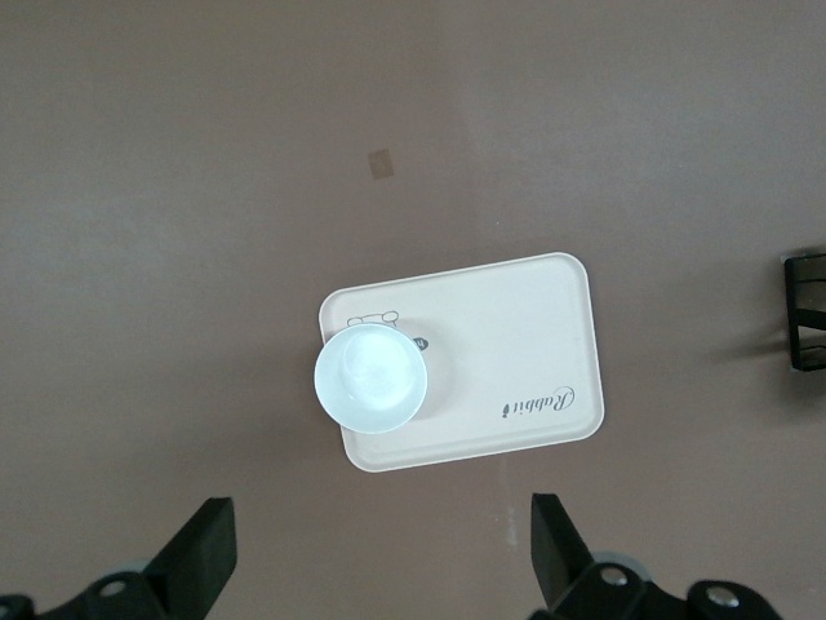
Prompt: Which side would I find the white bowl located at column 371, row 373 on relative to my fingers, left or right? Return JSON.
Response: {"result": "left"}

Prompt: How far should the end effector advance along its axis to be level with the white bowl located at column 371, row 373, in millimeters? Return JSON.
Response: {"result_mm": 402}

